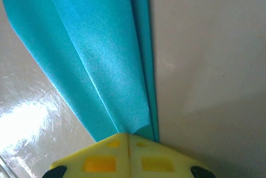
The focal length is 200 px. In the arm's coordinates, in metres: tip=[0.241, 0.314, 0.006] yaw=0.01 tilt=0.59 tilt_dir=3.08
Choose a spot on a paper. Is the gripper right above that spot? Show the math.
Paper: at (91, 51)
Where the gripper would land: (130, 142)
Gap right in the image ~ -0.017 m
Gap up in the image ~ 0.043 m
Image right, in the arm's axes = (cos(yaw), sin(yaw)) = (cos(0.01), sin(0.01)) = (1.000, 0.010)
Image up, in the arm's axes = (-sin(yaw), cos(yaw)) = (-0.010, 1.000)
Move = gap right * image right + gap up * image up = -0.017 * (1.000, 0.010) + 0.043 * (-0.010, 1.000) = (-0.017, 0.043) m
Target = tip + move = (0.241, 0.314) + (-0.017, 0.043) = (0.224, 0.357) m
Length of the move = sqrt((-0.017)**2 + 0.043**2) = 0.046 m
Lined up (within 0.02 m)? 0.046 >= 0.02, so no
